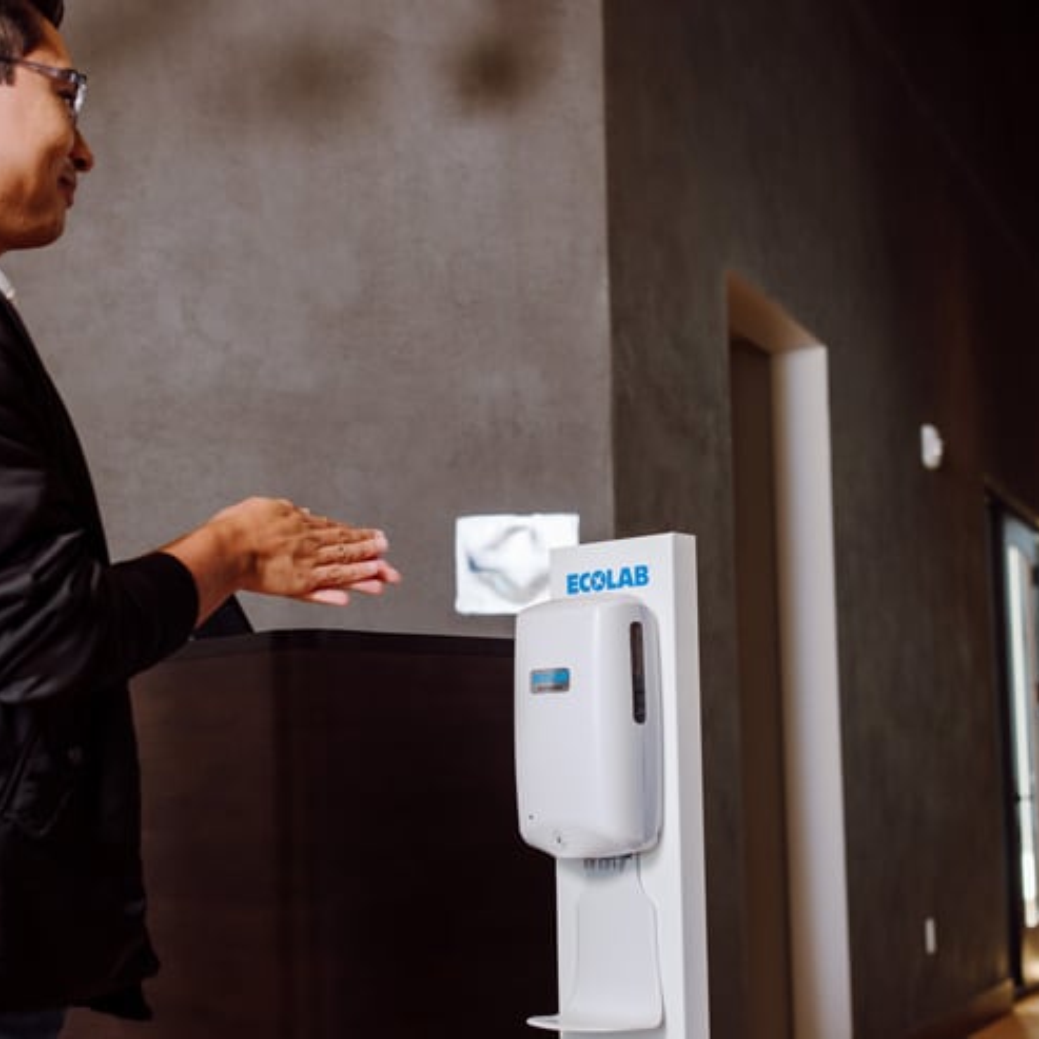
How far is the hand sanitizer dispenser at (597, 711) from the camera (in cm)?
232.6
